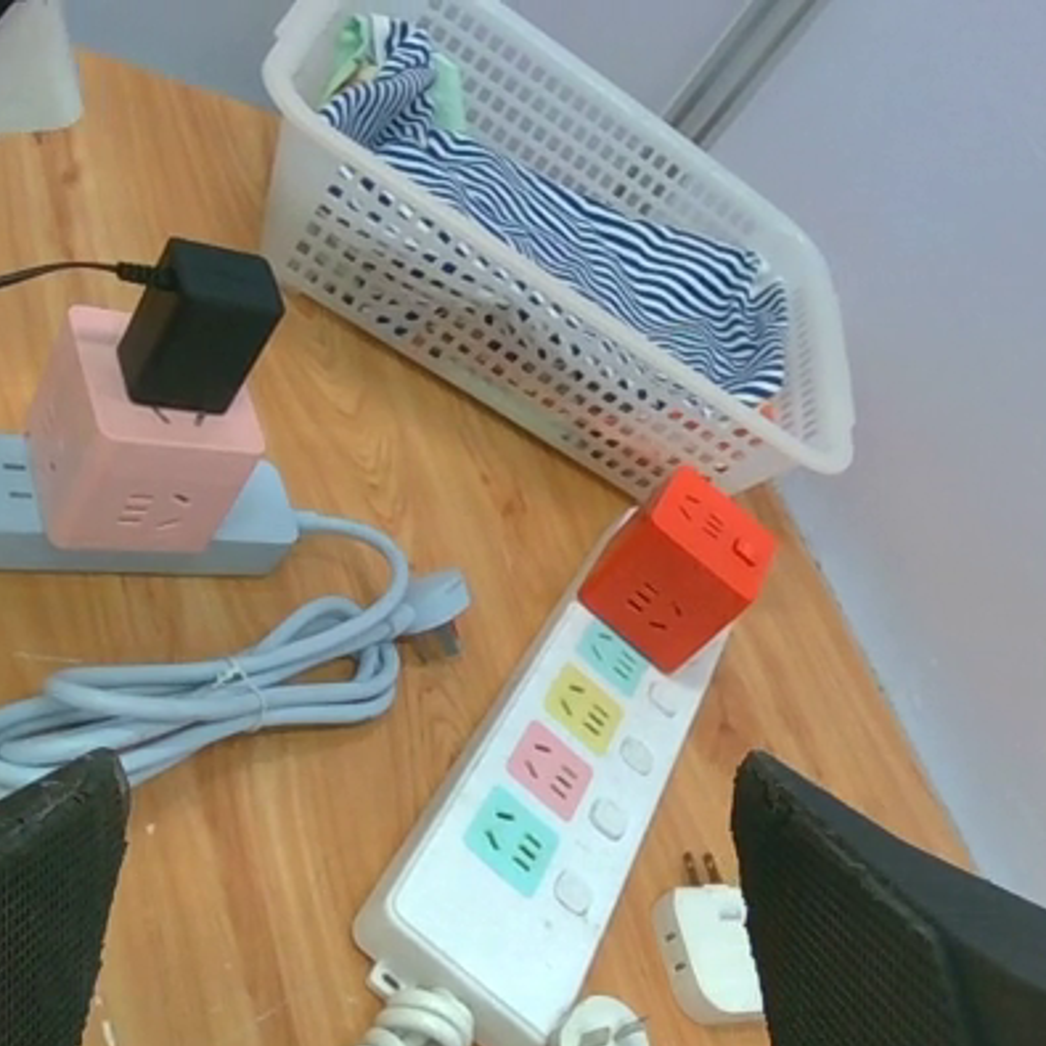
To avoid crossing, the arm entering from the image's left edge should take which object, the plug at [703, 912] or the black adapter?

The black adapter

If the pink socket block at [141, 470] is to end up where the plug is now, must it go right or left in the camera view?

Right

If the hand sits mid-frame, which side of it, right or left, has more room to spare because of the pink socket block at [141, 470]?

Right

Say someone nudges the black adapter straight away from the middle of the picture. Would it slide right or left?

Left

